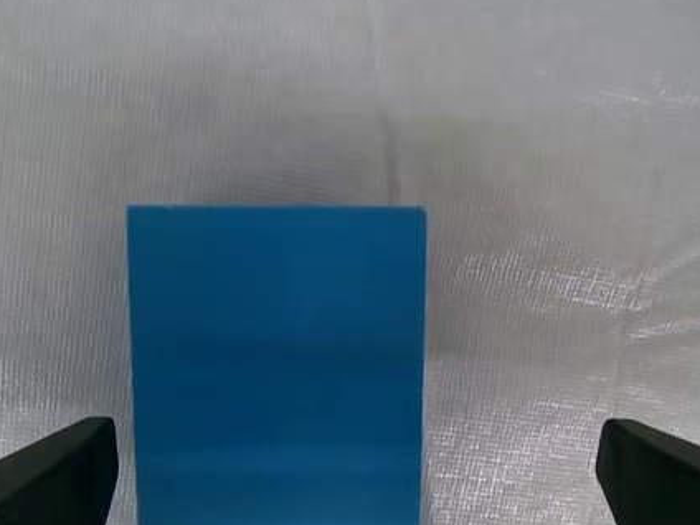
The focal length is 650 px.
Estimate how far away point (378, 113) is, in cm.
12.4
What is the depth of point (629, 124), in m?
0.130
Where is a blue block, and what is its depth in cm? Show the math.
Pixel: (273, 468)
Endpoints: (136, 468), (421, 468)
Span in the image = 421 − 136 = 285 px
Real span ≈ 3.9 cm
Distance = focal length × real span ÷ span in the image = 650 × 3.9 ÷ 285 = 8.9 cm
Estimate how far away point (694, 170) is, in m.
0.132
